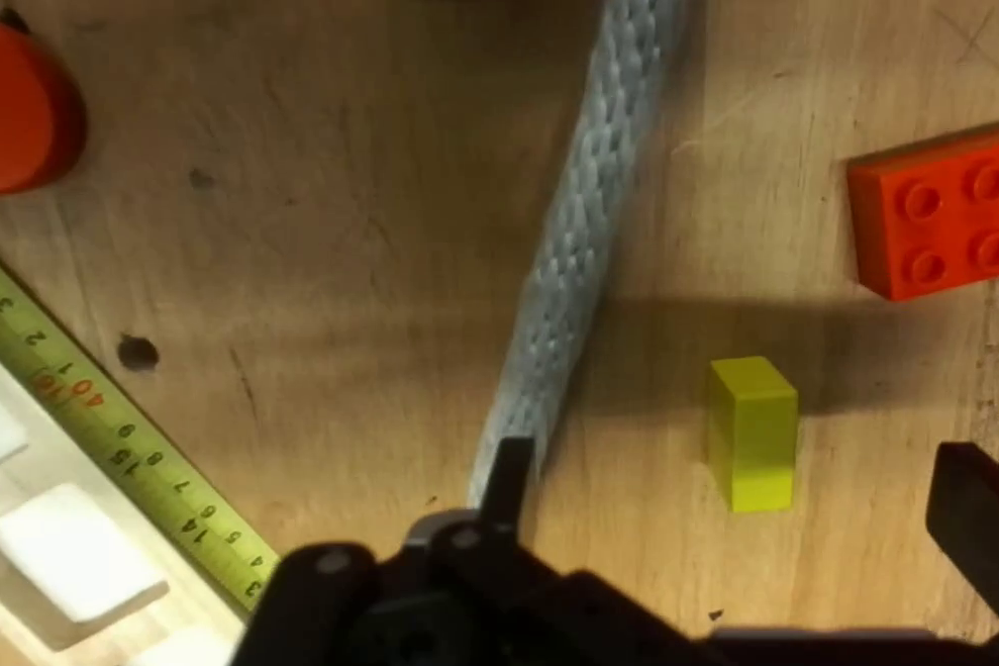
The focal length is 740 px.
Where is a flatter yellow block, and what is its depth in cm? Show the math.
Pixel: (753, 417)
Opposite edges: (753, 357), (753, 510)
Size in pixels = 510 - 357 = 153 px
Physical size ≈ 4.0 cm
Depth = focal length * physical size / size in pixels = 740 * 4.0 / 153 = 19.3 cm
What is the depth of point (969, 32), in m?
0.179
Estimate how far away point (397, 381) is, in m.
0.197
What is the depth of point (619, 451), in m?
0.209
